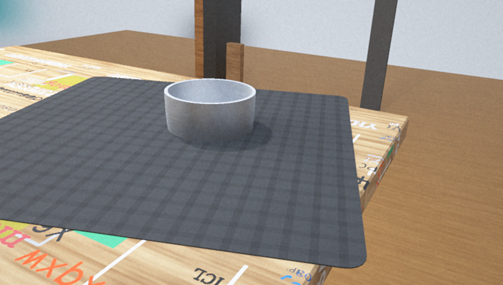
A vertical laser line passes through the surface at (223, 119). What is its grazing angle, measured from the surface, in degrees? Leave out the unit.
2
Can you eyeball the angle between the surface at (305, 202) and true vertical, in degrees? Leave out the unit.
90
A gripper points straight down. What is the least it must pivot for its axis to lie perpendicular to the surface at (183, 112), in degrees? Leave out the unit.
89
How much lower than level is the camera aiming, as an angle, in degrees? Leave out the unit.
23
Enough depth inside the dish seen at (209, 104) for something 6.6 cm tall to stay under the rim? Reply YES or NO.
NO
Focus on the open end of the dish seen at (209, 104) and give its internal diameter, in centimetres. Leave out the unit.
9.0
